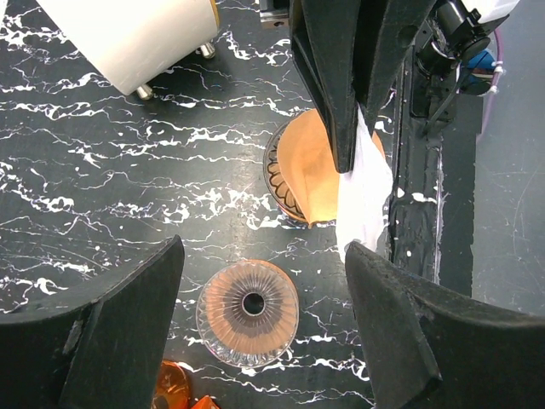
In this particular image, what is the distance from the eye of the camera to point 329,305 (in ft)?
1.63

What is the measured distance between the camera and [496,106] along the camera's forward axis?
0.54 meters

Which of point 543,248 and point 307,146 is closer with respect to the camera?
point 307,146

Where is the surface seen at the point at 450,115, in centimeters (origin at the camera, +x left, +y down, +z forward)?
(-29.5, -14.6, 53.1)

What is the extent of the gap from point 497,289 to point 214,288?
42.4 cm

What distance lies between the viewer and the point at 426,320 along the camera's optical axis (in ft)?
0.24

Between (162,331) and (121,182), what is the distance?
466 mm

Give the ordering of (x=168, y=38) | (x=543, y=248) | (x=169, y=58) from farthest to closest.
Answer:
(x=543, y=248)
(x=169, y=58)
(x=168, y=38)

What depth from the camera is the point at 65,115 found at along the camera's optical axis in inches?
22.05

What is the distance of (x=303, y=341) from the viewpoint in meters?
0.49

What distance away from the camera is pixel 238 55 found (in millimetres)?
566

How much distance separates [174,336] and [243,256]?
0.16 meters

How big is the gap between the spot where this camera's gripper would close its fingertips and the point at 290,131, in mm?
175

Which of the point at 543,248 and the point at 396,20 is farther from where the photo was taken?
the point at 543,248

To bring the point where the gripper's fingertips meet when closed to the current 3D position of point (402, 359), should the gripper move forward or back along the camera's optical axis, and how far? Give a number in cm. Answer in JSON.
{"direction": "back", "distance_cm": 6.3}

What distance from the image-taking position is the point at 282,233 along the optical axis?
0.52 meters

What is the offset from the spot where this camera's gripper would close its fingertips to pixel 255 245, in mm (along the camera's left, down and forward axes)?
(14, 41, 365)

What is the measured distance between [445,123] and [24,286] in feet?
2.35

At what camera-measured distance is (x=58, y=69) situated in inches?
22.59

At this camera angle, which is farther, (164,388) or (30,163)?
(30,163)

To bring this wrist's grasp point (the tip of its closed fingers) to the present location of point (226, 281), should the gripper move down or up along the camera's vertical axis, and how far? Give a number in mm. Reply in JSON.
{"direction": "down", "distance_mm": 62}

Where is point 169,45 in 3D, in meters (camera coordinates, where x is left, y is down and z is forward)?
(0.130, -0.215, 0.443)

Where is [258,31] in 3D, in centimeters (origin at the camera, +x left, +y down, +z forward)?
(1.3, -30.1, 57.2)

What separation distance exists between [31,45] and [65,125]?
168 mm

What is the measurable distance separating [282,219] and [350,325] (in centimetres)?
18.7

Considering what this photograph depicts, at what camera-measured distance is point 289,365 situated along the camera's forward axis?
48.5cm

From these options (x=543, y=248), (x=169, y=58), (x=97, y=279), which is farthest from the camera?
(x=543, y=248)
